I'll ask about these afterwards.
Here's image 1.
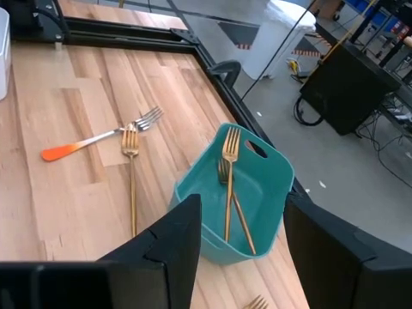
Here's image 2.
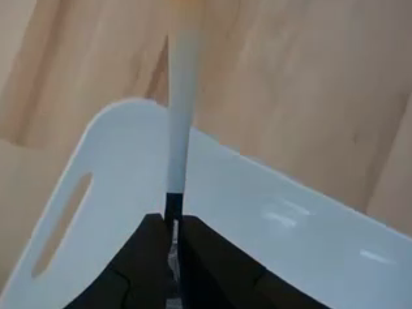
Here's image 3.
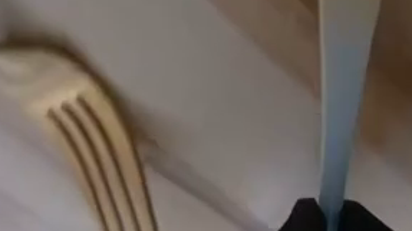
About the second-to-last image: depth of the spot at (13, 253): 25.0 centimetres.
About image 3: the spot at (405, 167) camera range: 9.7 centimetres.
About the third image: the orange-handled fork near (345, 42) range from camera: 8.3 centimetres.
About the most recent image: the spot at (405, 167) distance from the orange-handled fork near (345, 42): 3.5 centimetres.
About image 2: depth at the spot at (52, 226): 25.1 centimetres.
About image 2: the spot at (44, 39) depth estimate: 26.3 centimetres.
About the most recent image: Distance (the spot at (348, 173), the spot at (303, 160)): 1.1 centimetres.
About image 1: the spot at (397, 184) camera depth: 230.3 centimetres.
